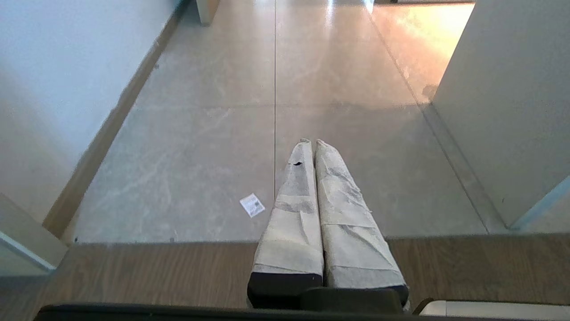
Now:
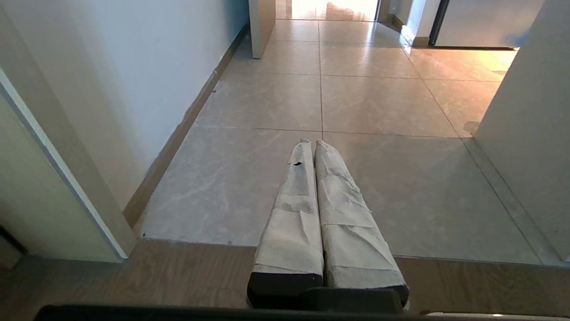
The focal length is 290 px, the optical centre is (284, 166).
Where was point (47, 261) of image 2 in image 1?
out of view
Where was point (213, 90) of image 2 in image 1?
[156, 65]
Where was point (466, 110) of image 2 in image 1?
[426, 73]
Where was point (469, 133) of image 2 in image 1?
[427, 99]
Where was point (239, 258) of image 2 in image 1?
[183, 257]
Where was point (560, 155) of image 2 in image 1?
[509, 123]
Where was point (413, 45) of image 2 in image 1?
[375, 2]
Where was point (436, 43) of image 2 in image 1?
[399, 0]
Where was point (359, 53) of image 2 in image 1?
[318, 13]
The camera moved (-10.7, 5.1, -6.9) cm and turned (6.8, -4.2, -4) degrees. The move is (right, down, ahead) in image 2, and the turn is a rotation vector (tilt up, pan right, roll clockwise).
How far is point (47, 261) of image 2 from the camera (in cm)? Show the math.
Match in image 1: out of view, so can't triangulate
Depth ≈ 83.7 cm
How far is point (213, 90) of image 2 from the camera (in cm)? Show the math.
Match in image 1: (156, 65)
Lens distortion: small
Without the rotation = (156, 65) rotated by (-6.8, 4.2, 4) degrees = (190, 97)
Parallax in x = 190 − 213 = -23 px
Pixels from centre = 190 − 284 = -94 px
Depth = (focal length × move right − pixels from centre × move ahead) ÷ parallax = (290 × (-10.7) − (-94) × (-6.9)) ÷ (-23) = (-3103 − 648.6) ÷ (-23) = -3751.6 ÷ (-23) = 163.1 cm
